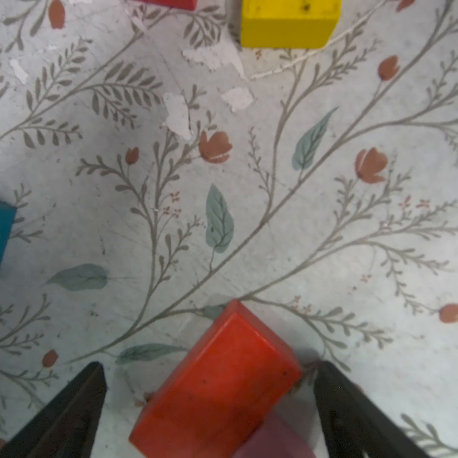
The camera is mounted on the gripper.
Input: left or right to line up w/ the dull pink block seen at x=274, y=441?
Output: right
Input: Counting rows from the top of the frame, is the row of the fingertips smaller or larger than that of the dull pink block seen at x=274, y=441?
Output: smaller
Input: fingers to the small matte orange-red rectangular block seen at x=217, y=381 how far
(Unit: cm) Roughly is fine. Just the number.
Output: 1
